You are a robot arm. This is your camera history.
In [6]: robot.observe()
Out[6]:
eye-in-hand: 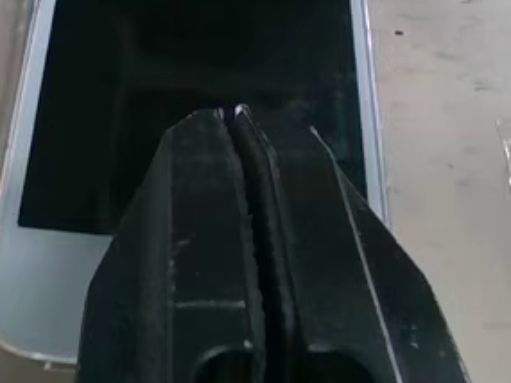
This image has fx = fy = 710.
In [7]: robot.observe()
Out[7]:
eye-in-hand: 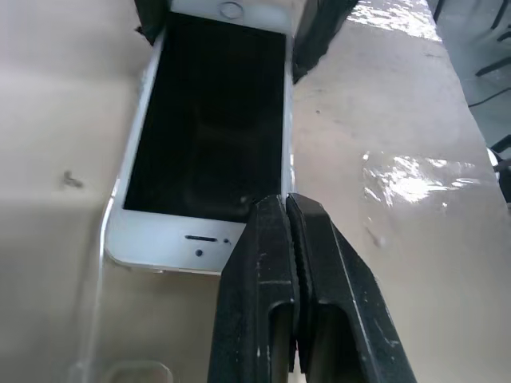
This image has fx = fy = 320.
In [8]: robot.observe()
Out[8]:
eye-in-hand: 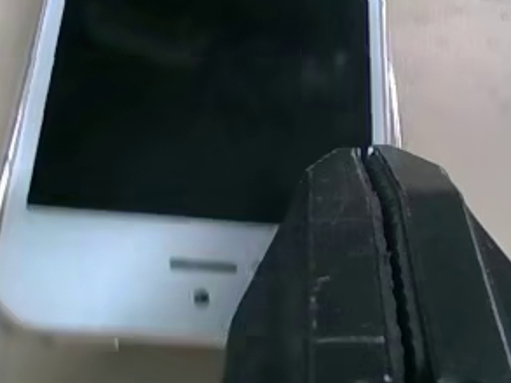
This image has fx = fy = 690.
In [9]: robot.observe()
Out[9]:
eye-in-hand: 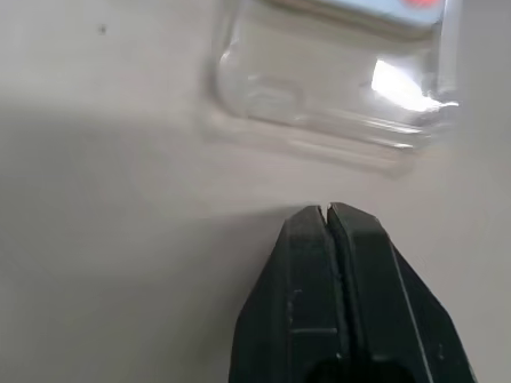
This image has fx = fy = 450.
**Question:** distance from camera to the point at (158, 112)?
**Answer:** 10.7 centimeters

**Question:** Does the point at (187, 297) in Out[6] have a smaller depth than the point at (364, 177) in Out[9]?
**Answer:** yes

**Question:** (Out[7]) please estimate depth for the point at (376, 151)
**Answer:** 13.6 centimeters

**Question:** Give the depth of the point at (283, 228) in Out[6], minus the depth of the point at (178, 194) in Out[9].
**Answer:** -3.4 centimeters

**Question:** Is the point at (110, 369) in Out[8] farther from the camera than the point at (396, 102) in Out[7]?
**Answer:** no

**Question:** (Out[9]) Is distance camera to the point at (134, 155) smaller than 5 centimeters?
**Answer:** no

